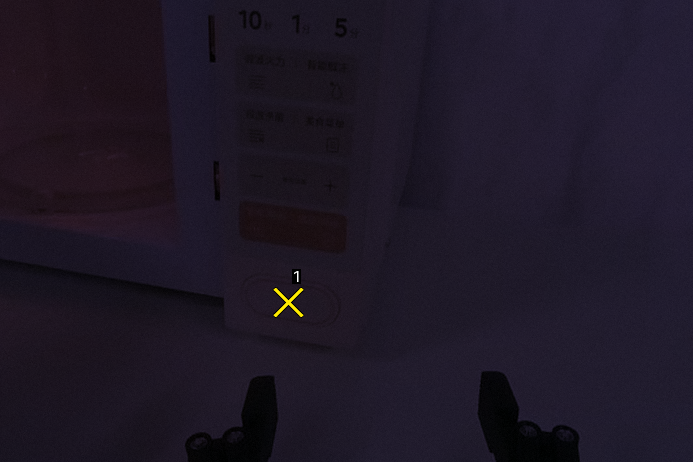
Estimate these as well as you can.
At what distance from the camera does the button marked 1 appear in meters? around 0.293 metres
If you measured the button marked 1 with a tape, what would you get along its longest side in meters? around 0.057 metres
